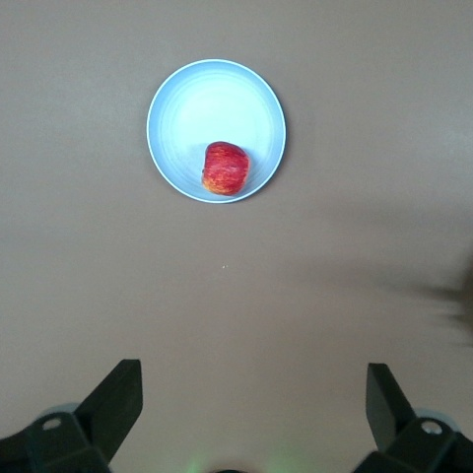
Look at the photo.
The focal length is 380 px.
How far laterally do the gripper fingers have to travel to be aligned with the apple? Left: 59 mm
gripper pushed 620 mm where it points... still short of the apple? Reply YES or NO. NO
